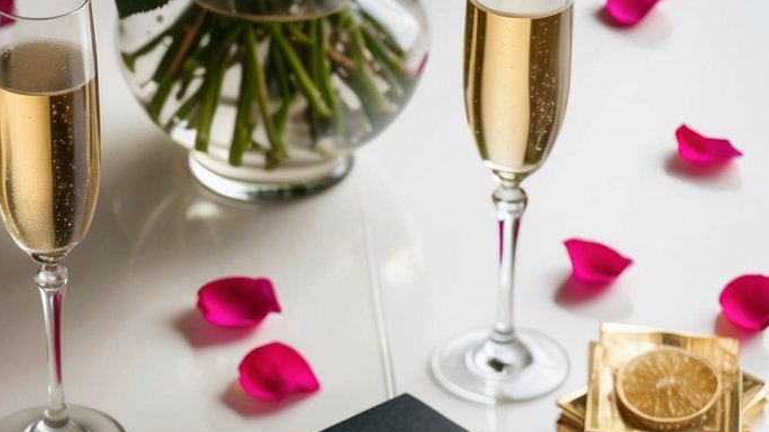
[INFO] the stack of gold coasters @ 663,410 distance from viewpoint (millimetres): 1193
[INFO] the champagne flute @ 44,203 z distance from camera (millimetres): 1144
